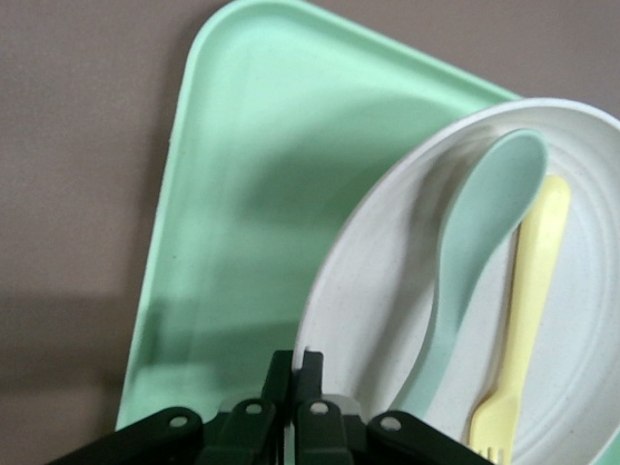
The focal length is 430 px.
1. So how far is the point at (493, 237) from the point at (81, 295)? I need it in mm.
159 mm
2. How distant is the point at (394, 288) from the point at (345, 313)? I need it in mm.
24 mm
3. The point at (326, 164) from the point at (518, 353), distance? I need it in mm.
125 mm
4. Distance from camera to the point at (493, 237): does it exceed 71 mm?
Yes
